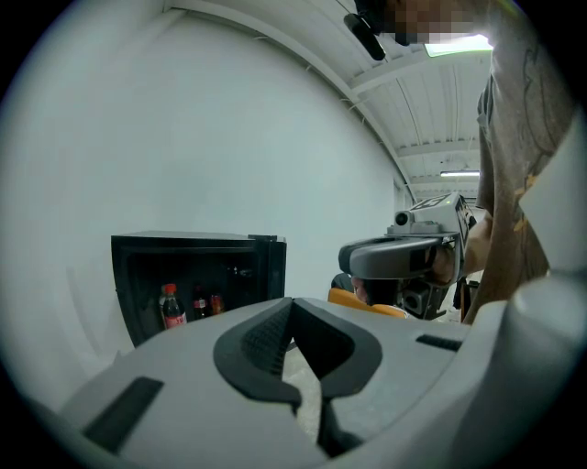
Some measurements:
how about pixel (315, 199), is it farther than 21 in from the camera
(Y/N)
Y
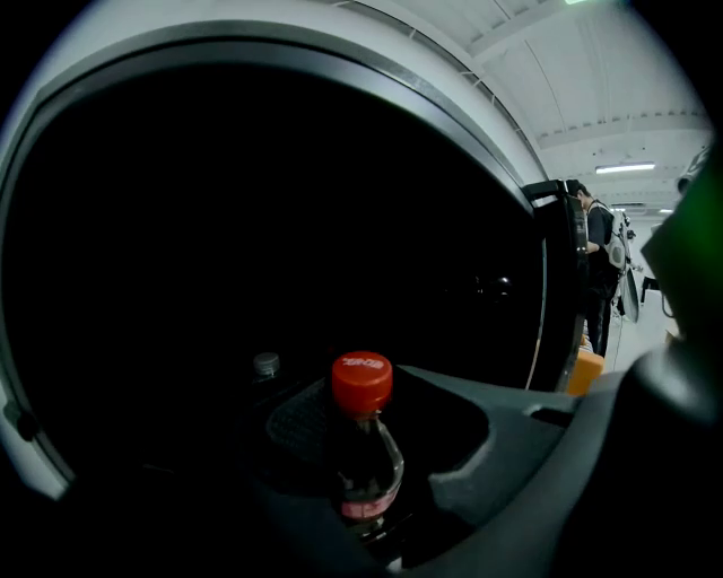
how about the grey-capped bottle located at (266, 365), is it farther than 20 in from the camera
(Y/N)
N
